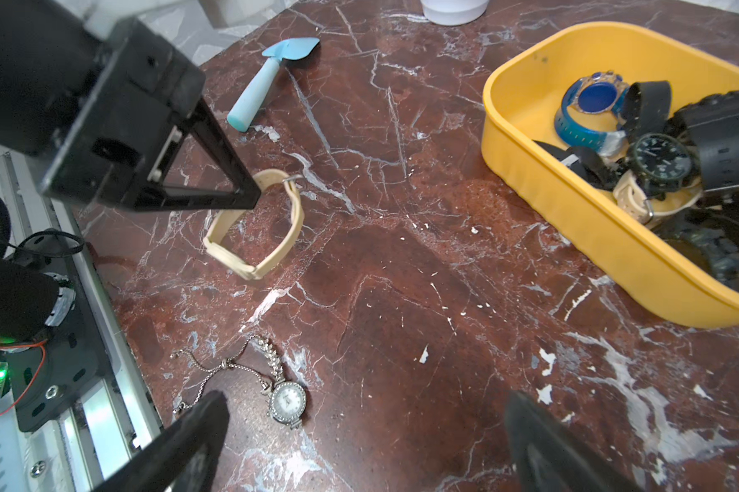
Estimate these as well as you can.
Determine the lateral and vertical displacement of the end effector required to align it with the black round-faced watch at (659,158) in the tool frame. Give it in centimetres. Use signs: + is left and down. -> (-22.3, -4.6)
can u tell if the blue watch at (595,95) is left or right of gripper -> right
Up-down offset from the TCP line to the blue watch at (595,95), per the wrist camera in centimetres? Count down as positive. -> -8.5
